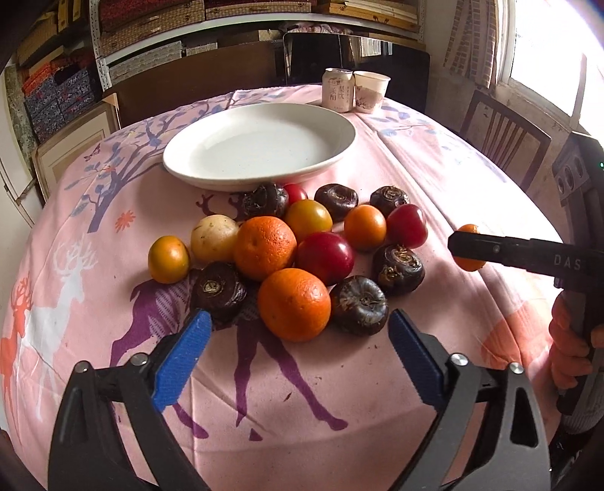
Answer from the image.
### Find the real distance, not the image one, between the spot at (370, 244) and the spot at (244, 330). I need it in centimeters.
11.3 cm

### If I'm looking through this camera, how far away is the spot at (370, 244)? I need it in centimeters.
17.3 cm

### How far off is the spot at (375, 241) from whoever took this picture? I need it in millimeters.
171 mm

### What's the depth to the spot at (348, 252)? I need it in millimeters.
152 mm

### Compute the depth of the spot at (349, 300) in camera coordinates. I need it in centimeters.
13.9 cm

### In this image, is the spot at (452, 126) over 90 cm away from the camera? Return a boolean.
true

